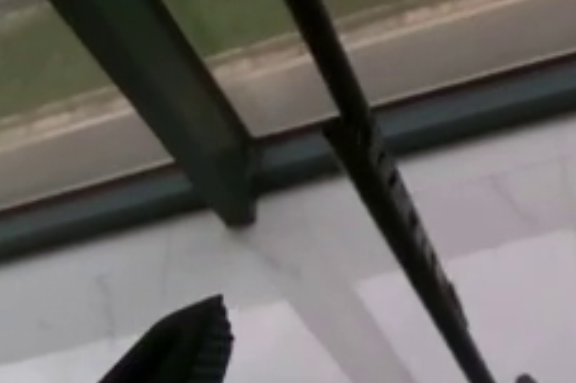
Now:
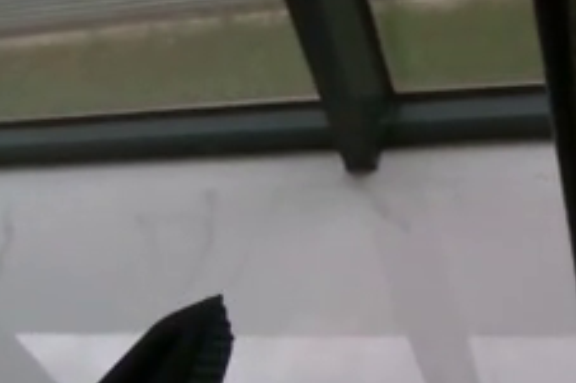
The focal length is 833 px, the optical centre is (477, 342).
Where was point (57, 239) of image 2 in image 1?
out of view
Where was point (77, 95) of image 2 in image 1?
out of view
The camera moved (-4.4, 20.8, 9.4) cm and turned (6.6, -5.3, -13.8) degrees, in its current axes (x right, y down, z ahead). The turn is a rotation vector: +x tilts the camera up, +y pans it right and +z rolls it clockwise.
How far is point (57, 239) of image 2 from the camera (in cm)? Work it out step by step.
Match in image 1: out of view, so can't triangulate
Depth: about 168.2 cm
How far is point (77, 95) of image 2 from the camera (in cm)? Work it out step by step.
Match in image 1: out of view, so can't triangulate
Depth: about 176.1 cm
